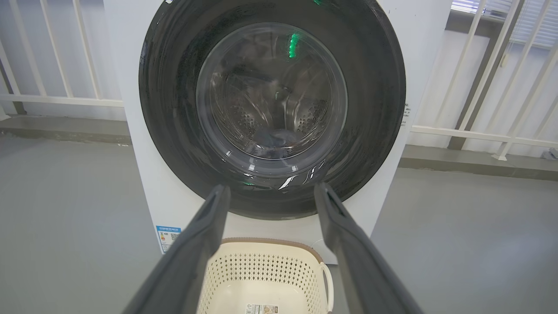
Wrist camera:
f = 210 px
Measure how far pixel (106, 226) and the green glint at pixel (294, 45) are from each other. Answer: 789 mm
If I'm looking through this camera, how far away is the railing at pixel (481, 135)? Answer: 1199 mm
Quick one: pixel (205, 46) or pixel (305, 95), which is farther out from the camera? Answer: pixel (305, 95)
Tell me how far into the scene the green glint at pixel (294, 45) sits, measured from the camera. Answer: 358 mm
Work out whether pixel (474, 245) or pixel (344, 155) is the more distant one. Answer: pixel (474, 245)
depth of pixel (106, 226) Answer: 679 mm
